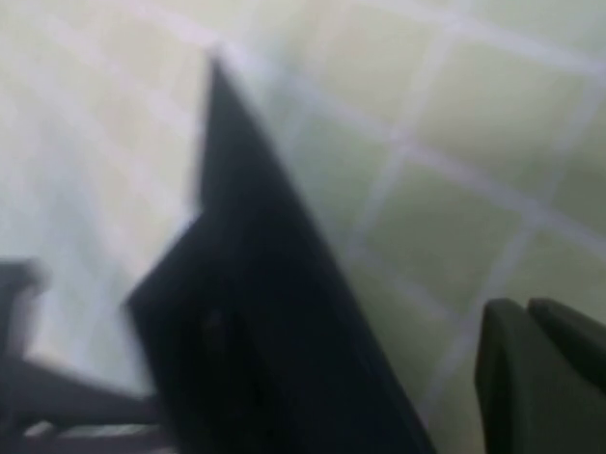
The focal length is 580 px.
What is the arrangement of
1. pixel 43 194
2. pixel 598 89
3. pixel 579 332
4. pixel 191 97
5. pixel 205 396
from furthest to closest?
pixel 43 194
pixel 191 97
pixel 205 396
pixel 598 89
pixel 579 332

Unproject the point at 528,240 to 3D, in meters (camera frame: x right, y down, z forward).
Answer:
(0.073, 0.004, 0.190)

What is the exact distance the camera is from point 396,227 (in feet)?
0.748

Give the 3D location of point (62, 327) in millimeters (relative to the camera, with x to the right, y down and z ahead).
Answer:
(-182, 76, 445)

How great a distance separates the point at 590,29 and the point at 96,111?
34.3 cm

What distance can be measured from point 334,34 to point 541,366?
0.201 metres

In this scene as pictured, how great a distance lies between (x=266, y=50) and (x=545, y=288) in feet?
0.588

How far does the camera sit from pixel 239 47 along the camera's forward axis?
0.310 metres

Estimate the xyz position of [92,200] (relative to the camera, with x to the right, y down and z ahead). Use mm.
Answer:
(-152, -19, 426)

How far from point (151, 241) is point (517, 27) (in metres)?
0.244

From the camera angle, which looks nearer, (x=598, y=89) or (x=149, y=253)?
(x=598, y=89)

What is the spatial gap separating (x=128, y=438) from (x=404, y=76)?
178mm

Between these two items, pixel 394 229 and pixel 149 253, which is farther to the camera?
pixel 149 253

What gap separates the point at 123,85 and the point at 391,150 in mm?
240

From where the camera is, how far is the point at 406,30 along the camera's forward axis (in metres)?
0.232

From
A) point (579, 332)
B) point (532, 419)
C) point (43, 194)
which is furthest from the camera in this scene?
point (43, 194)

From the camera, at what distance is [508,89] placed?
0.653 ft

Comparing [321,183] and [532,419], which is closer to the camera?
[532,419]

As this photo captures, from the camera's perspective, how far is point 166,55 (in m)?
0.363

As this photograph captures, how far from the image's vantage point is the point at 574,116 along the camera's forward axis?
18.3 centimetres

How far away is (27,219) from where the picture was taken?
51.3 cm

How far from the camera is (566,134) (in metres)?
0.184

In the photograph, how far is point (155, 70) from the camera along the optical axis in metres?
0.372
